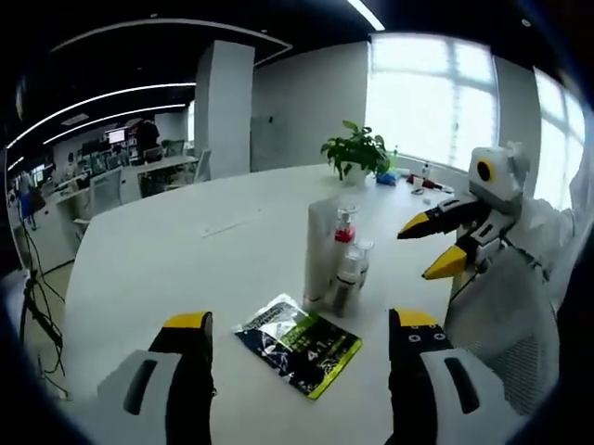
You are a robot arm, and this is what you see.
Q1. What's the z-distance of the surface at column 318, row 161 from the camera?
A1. Approximately 114.8 inches.

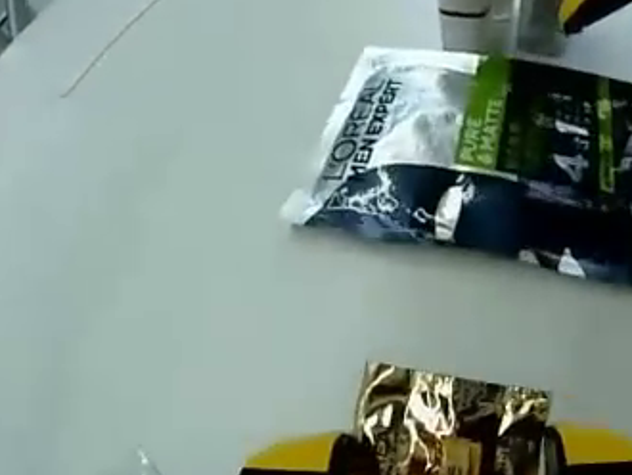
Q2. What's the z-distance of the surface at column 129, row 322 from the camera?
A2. Approximately 6.8 inches.

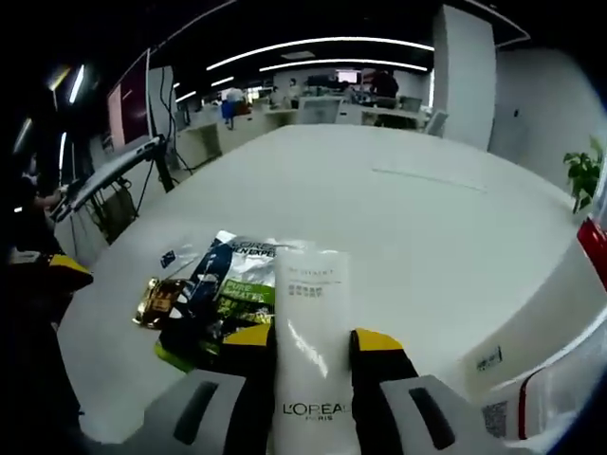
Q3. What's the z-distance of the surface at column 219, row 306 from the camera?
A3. Approximately 6.0 inches.

